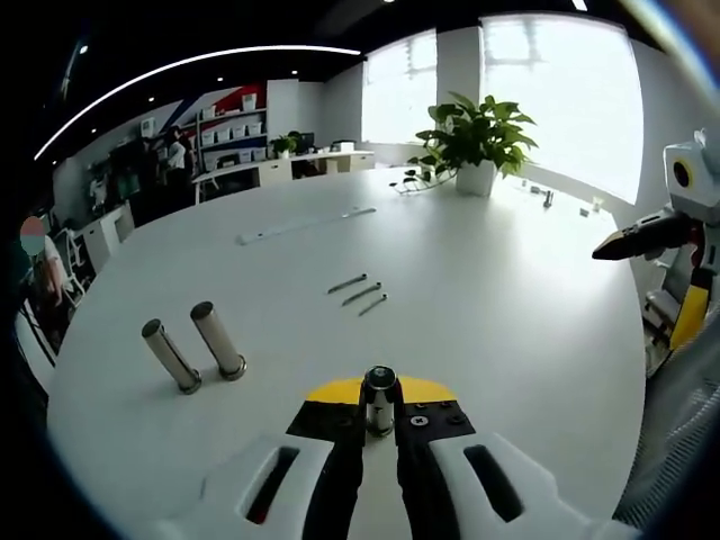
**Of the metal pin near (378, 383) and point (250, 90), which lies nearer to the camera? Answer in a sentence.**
For the metal pin near (378, 383) versus point (250, 90), closer to the camera is the metal pin near (378, 383).

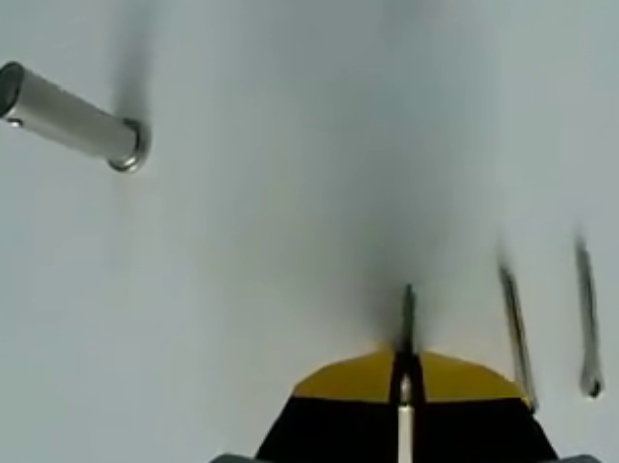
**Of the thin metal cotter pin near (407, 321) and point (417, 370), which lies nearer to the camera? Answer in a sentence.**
For the thin metal cotter pin near (407, 321) versus point (417, 370), closer to the camera is point (417, 370).

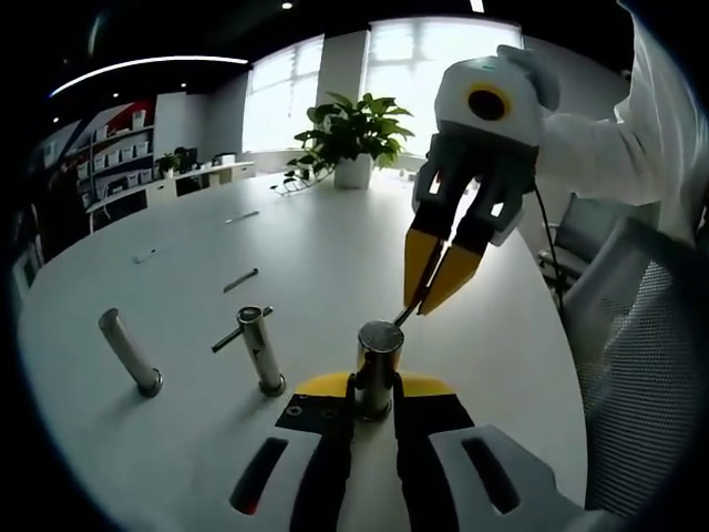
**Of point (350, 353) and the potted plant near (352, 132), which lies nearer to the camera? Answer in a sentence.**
For point (350, 353) versus the potted plant near (352, 132), closer to the camera is point (350, 353).

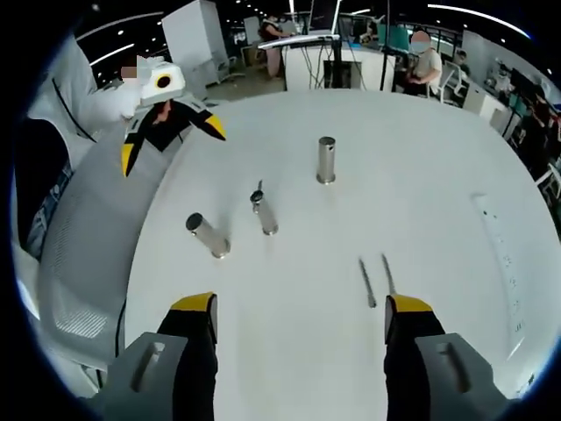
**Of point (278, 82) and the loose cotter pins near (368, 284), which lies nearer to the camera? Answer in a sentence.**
For point (278, 82) versus the loose cotter pins near (368, 284), closer to the camera is the loose cotter pins near (368, 284).

